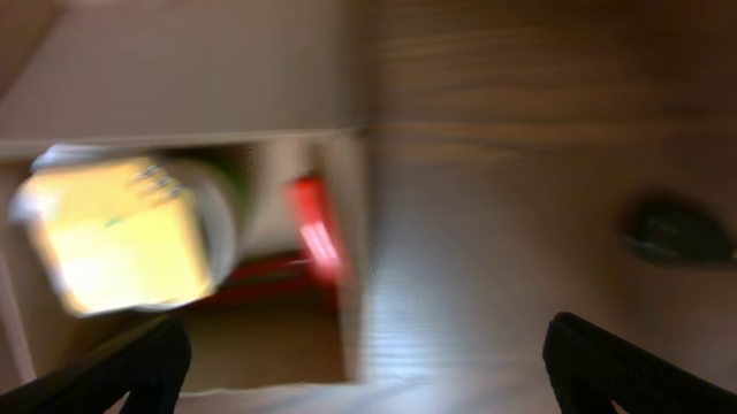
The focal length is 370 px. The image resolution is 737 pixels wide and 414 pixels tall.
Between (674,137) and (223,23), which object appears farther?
(674,137)

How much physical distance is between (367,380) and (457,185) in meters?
0.182

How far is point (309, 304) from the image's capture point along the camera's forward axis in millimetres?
297

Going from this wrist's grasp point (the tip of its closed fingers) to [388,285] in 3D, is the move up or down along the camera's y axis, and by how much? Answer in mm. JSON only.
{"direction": "down", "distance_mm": 30}

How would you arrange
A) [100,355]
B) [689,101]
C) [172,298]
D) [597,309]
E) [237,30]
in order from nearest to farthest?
[100,355], [172,298], [237,30], [689,101], [597,309]

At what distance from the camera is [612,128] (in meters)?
0.268

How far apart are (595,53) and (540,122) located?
5.8cm

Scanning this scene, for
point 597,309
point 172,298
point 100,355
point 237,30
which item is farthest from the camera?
point 597,309

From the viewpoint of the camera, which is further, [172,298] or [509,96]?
[509,96]

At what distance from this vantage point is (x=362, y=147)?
0.278 m

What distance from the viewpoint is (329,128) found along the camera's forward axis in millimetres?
178

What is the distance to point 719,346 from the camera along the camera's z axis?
30.1cm

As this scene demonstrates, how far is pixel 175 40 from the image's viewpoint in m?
0.222

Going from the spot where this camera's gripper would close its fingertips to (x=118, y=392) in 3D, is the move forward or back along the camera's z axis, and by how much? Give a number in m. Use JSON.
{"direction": "back", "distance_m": 0.024}

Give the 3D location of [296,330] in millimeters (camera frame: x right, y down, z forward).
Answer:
(-49, 89, 264)

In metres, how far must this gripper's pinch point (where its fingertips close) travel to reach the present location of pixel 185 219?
0.142

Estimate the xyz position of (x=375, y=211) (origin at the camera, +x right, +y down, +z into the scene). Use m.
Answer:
(0.008, 0.004, 0.288)

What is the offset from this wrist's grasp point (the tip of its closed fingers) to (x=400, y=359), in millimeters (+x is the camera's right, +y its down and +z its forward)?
(30, 95, 219)

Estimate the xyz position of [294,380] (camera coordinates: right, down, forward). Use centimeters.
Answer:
(-4.0, 10.0, 21.3)

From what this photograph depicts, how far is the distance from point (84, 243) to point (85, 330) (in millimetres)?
99

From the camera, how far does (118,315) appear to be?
0.279m

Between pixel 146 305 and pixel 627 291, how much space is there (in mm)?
339

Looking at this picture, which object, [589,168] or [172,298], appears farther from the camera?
[589,168]

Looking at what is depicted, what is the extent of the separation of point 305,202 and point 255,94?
3.23 inches

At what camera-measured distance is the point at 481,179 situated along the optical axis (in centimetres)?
27.9

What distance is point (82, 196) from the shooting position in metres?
0.190

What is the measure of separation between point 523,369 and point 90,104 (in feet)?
1.177
